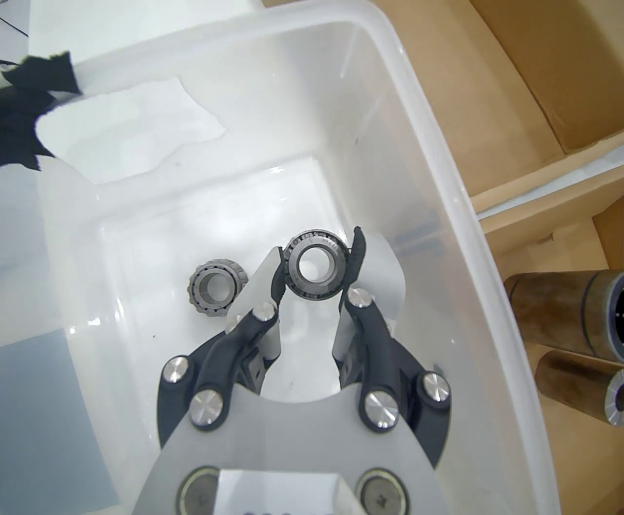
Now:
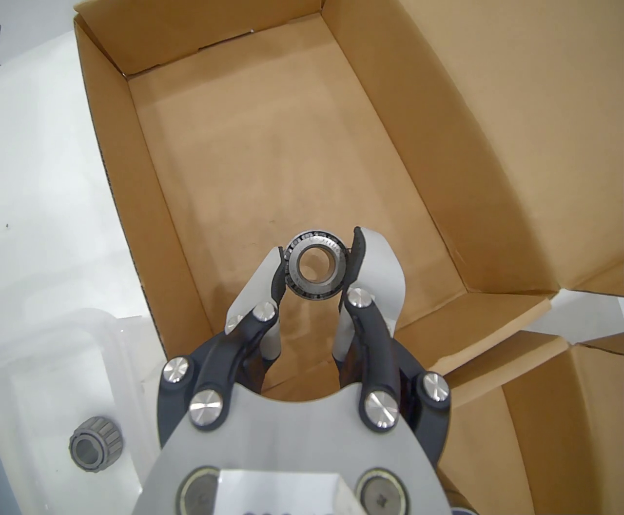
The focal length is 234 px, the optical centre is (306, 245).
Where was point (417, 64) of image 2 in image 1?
out of view
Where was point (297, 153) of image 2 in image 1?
[410, 21]
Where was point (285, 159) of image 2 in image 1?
[400, 24]
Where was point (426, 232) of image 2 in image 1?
[527, 98]
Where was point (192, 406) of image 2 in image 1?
on the gripper
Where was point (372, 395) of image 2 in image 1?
on the gripper
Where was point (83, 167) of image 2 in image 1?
[192, 21]
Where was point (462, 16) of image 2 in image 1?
out of view
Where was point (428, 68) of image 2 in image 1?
out of view
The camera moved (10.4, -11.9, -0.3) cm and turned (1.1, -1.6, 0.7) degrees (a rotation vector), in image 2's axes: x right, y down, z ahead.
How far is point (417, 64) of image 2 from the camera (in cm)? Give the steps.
In image 1: out of view, so can't triangulate
Depth ≈ 15.3 cm
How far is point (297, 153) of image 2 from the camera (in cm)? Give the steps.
In image 1: (410, 21)
Lens distortion: too large to triangulate
Depth ≈ 19.5 cm
